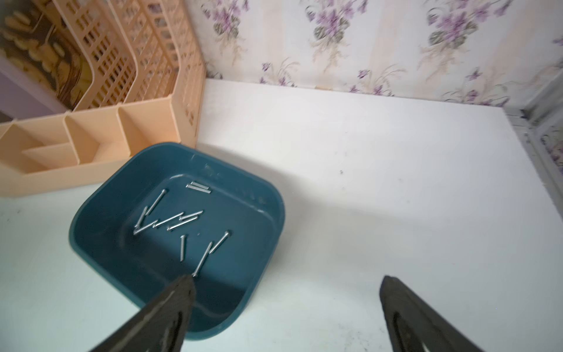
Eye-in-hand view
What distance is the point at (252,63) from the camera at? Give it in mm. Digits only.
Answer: 502
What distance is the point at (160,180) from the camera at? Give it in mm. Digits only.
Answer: 331
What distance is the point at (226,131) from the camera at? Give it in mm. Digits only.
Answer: 400
